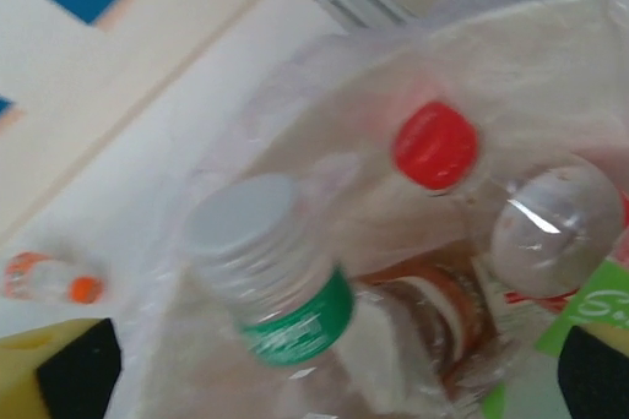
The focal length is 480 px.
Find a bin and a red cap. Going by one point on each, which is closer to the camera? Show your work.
Bin: at (580, 38), depth ≈ 14.9 cm
Red cap: at (435, 146), depth ≈ 17.0 cm
Depths: 14.9 < 17.0
Closer: bin
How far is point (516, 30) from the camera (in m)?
0.15
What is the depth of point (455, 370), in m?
0.23
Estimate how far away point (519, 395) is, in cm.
17.2
